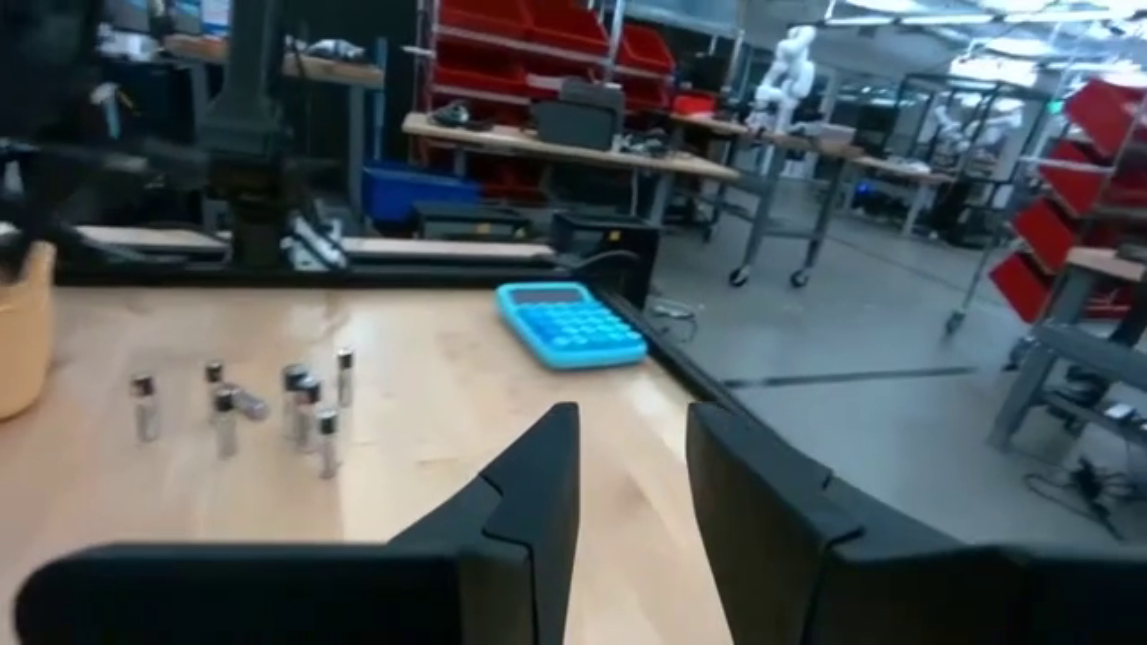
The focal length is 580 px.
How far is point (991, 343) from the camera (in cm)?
352.1
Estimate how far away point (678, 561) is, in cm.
33.6
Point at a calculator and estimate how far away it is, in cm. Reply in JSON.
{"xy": [576, 334], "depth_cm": 54.4}
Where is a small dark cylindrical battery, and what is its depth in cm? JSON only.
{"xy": [146, 402], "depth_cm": 34.7}
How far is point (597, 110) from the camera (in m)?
2.952
